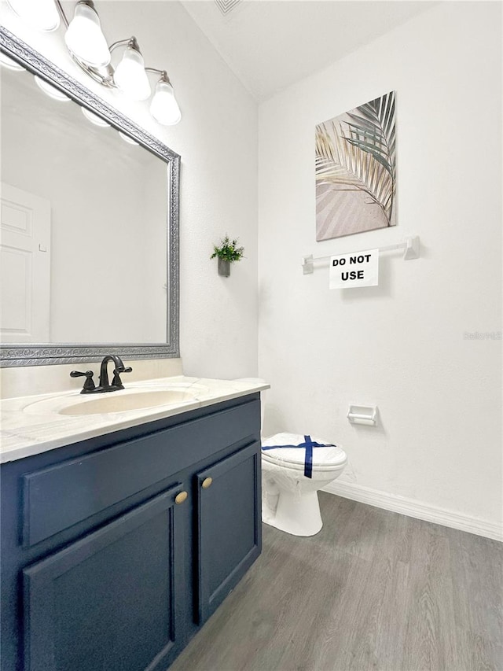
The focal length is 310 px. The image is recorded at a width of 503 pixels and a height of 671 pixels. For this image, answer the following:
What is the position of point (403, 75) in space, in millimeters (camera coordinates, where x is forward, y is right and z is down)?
(1769, 863, -1471)

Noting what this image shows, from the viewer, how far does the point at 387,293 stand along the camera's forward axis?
1.82 metres

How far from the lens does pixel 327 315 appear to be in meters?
2.02

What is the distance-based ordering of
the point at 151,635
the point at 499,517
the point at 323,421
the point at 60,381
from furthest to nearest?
the point at 323,421, the point at 499,517, the point at 60,381, the point at 151,635

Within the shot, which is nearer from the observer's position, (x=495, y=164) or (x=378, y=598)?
(x=378, y=598)

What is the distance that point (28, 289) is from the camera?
1.06 meters

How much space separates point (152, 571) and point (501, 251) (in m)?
1.92

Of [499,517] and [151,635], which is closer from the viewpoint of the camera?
[151,635]

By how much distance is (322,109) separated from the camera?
80.8 inches

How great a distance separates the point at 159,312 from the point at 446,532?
183 cm

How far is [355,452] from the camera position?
6.31ft

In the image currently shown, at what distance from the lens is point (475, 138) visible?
62.2 inches

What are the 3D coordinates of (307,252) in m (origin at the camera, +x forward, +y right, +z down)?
(2.11, 0.38, -0.56)

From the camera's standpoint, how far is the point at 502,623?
107 centimetres

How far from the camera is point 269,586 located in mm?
1227

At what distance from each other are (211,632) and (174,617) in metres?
0.27

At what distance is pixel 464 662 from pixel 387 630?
0.70ft

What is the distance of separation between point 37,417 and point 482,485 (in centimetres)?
195

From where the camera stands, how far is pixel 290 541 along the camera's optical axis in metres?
1.51

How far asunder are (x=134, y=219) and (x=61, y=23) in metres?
0.68

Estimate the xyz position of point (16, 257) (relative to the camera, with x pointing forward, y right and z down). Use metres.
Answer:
(1.02, -0.77, -0.26)

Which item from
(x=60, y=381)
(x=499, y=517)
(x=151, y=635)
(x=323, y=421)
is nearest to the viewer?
(x=151, y=635)

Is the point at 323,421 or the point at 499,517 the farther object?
the point at 323,421
